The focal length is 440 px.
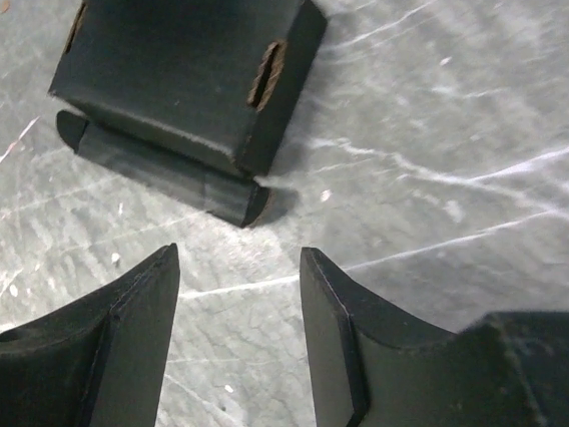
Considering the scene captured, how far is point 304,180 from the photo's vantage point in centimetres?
20.6

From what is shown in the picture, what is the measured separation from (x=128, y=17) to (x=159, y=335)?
0.168m

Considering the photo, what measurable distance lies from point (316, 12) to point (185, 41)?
6.1 centimetres

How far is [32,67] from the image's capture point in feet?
0.927

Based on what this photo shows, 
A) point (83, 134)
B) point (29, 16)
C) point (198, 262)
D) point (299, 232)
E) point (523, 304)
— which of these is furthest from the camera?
point (29, 16)

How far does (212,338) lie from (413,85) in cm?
15.4

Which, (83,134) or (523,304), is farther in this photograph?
(83,134)

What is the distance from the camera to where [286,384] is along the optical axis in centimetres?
20.7

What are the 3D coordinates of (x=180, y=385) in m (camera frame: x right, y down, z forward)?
(-0.055, 0.091, 0.230)

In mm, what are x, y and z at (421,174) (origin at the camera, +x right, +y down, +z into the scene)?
(57, -16, 187)

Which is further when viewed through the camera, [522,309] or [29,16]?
[29,16]

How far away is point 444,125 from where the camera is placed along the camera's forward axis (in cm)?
18.3

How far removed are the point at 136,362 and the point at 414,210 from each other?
0.131 metres

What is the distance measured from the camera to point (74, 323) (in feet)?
0.263

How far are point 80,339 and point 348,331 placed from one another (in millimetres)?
45

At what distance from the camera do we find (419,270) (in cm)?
18.6

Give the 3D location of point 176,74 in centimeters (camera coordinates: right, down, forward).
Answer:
(-5.0, -6.5, 19.8)

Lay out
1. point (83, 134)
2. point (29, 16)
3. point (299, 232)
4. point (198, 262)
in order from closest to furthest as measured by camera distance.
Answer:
1. point (299, 232)
2. point (198, 262)
3. point (83, 134)
4. point (29, 16)

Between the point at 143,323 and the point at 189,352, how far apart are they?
0.137 meters

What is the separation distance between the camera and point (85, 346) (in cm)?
6.9

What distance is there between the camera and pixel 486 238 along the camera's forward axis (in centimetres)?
17.7

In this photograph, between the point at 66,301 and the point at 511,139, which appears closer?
the point at 511,139

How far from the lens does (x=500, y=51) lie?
0.578 ft
